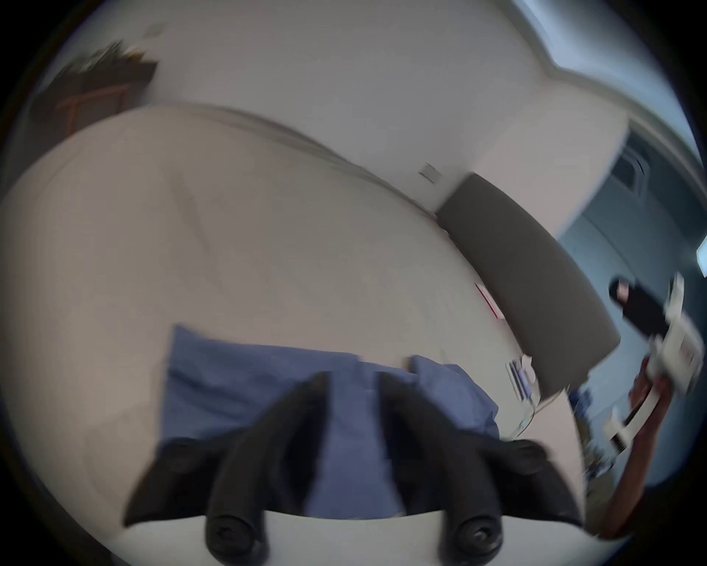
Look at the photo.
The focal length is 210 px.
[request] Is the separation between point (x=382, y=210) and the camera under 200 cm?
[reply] Yep
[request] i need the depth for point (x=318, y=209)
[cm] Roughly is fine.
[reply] Approximately 47 cm
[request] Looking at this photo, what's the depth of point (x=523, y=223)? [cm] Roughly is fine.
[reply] Approximately 93 cm
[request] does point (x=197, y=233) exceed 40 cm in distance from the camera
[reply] Nope
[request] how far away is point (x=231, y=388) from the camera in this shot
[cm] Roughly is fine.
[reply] Approximately 14 cm
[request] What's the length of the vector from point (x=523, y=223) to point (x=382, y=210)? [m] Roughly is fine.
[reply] Approximately 0.89 m
